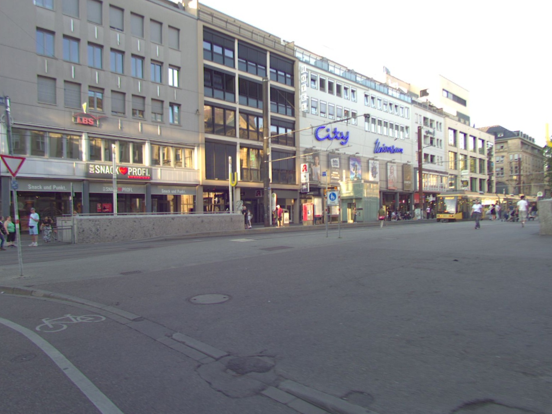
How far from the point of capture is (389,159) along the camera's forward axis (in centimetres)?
5805

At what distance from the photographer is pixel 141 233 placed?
2138cm

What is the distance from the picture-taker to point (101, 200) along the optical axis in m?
30.6

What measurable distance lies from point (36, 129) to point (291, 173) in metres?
25.5

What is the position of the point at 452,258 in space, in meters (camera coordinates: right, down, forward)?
(4.40, 1.27, 9.71)

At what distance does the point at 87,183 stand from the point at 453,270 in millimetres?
25392

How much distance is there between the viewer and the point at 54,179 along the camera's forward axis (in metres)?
24.5

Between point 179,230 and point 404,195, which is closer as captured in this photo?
point 179,230

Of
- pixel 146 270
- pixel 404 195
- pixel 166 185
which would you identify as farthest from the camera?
pixel 404 195

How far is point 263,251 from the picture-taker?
12.8m

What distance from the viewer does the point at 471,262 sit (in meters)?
9.07

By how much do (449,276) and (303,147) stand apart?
37.1 metres

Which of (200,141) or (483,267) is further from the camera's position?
(200,141)

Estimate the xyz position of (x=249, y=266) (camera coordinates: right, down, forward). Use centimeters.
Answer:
(-69, 147, 929)

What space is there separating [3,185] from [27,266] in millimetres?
16583

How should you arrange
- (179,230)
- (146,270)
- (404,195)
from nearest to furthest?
(146,270) → (179,230) → (404,195)

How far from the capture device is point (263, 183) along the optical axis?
127 ft

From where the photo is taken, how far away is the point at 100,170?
1041 inches

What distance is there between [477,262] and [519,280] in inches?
85.3

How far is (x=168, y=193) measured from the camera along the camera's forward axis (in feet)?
102

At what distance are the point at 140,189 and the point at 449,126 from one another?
6449 cm

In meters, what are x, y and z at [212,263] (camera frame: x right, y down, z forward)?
(-1.73, 1.50, 9.99)

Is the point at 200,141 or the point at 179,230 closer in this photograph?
the point at 179,230
